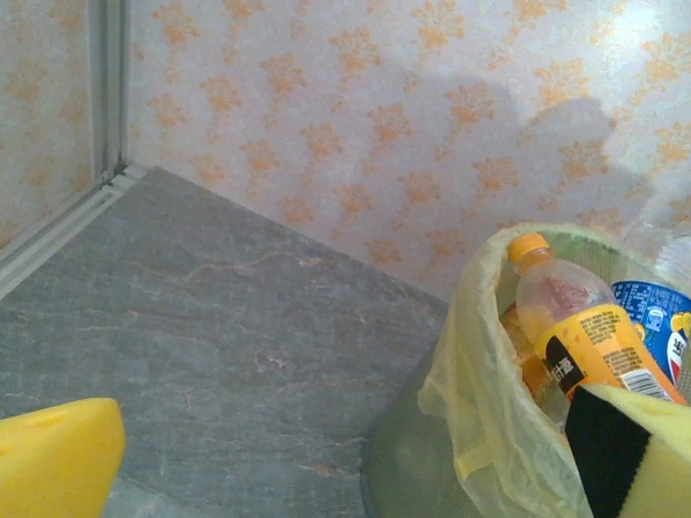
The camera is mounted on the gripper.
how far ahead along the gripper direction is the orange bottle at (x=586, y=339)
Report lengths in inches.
~6.2 in
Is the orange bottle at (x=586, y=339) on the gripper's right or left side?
Right
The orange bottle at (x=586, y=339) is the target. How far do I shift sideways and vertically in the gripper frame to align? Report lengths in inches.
5.9 in right; 4.1 in down
